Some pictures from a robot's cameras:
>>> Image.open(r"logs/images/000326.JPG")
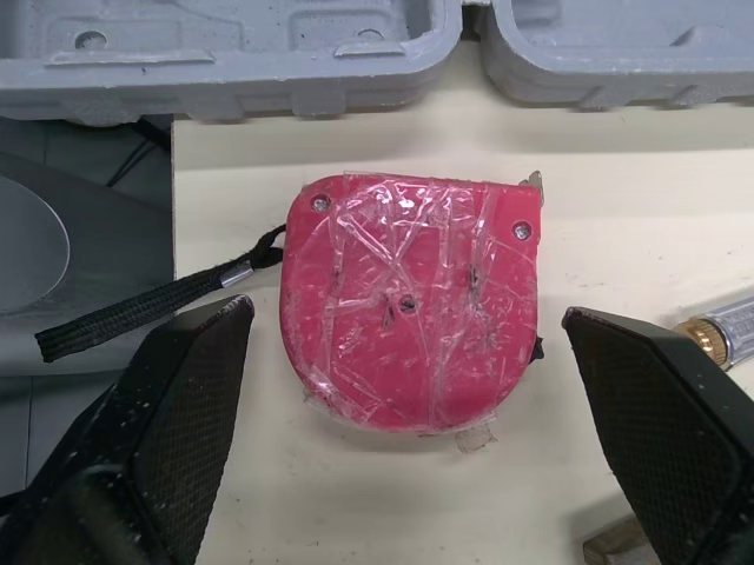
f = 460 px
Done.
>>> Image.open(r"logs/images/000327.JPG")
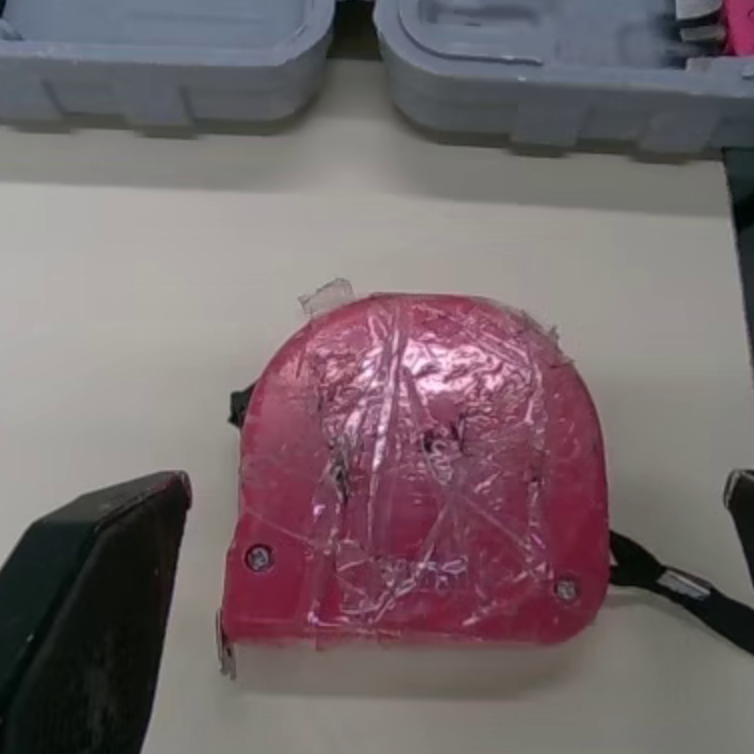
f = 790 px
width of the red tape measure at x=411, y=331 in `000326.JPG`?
Close to 53 mm.
